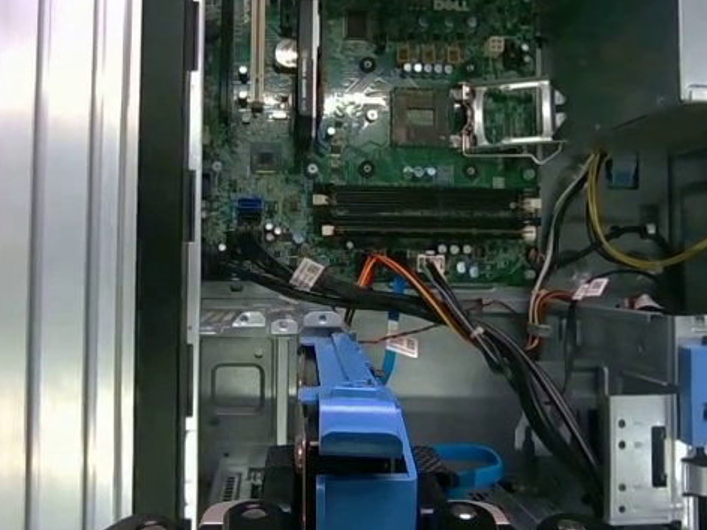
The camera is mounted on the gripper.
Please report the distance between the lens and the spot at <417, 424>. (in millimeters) 443 millimeters
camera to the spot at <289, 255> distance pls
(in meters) 0.410 meters
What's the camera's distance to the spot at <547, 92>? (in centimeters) 41.6 centimeters
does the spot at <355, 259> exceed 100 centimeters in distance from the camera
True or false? false
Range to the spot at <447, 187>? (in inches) 16.7 inches
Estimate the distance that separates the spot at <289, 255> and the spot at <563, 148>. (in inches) 8.0 inches
